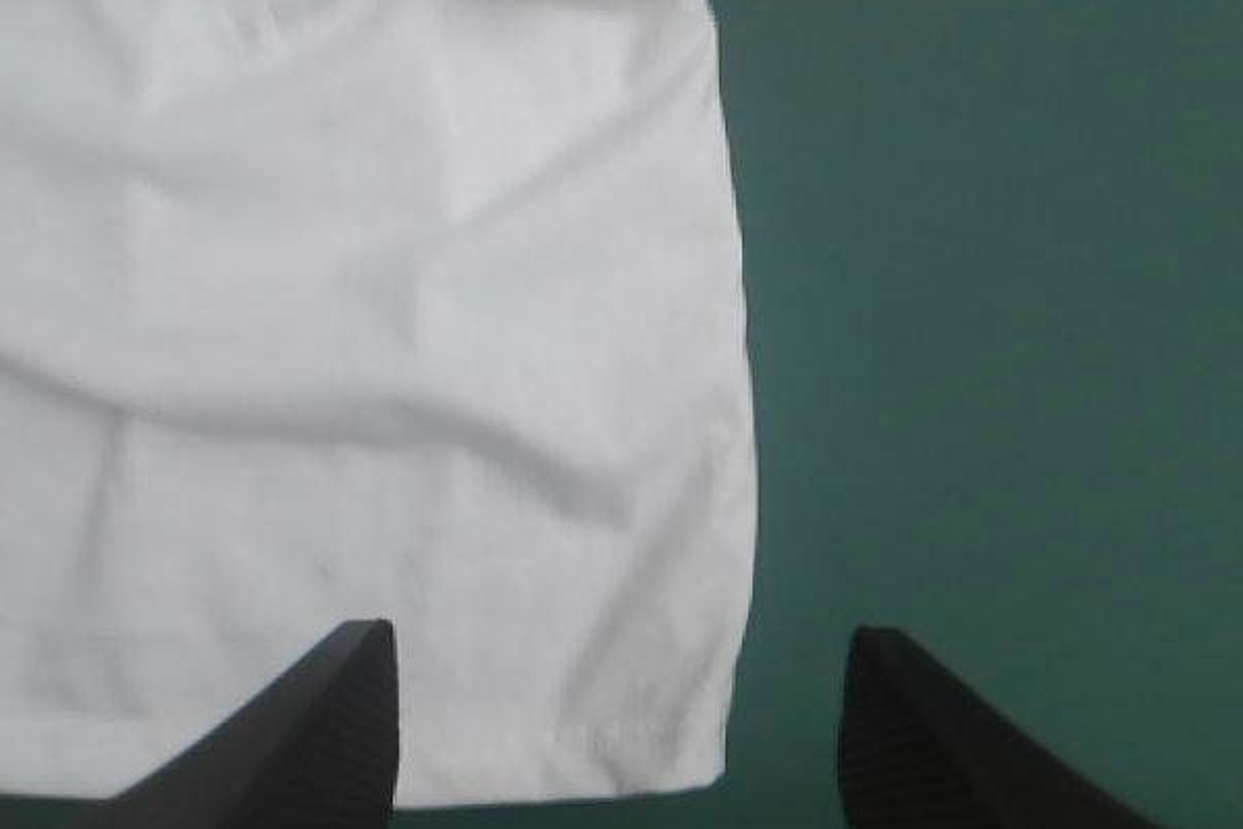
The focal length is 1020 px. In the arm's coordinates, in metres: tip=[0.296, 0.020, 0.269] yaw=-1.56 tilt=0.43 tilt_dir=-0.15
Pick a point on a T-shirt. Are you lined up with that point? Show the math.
T-shirt: at (348, 273)
Going straight down, the gripper lands at: (565, 574)
Offset right in the image ≈ -0.065 m
Offset up in the image ≈ 0.087 m
Image right, in the arm's axes = (cos(yaw), sin(yaw)) = (cos(-1.56), sin(-1.56)) = (0.011, -1.000)
Image up, in the arm's axes = (-sin(yaw), cos(yaw)) = (1.000, 0.011)
Move = offset right × image right + offset up × image up = -0.065 × (0.011, -1.000) + 0.087 × (1.000, 0.011) = (0.086, 0.066) m
New position = tip + move = (0.296, 0.020) + (0.086, 0.066) = (0.382, 0.086) m
Distance to move = √(0.086² + 0.066²) = 0.108 m
Lined up (within 0.02 m)? 0.108 ≥ 0.02, so no
